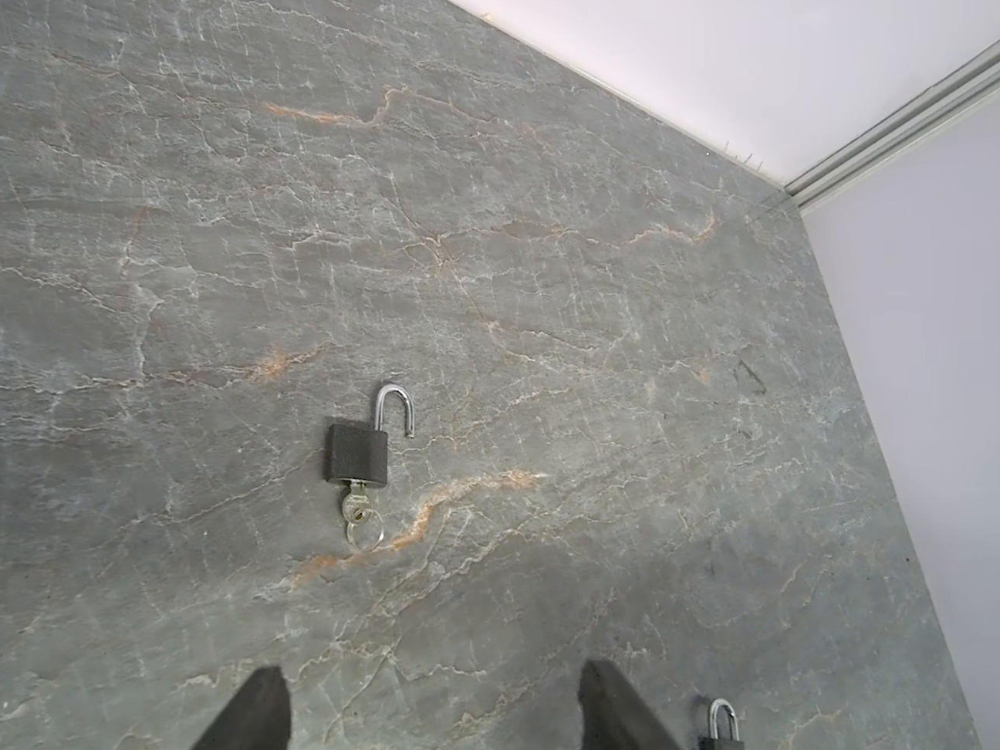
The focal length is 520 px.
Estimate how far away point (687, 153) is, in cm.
59.9
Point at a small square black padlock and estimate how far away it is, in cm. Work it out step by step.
Pixel: (356, 444)
Opposite edges: (326, 451), (387, 456)
Apparent size = √((387 − 326)² + (456 − 451)²) = 61 px
Real size ≈ 3.3 cm
Distance = focal length × real size / apparent size = 520 × 3.3 / 61 = 28.1 cm
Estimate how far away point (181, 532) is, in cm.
23.5
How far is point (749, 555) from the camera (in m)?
0.419
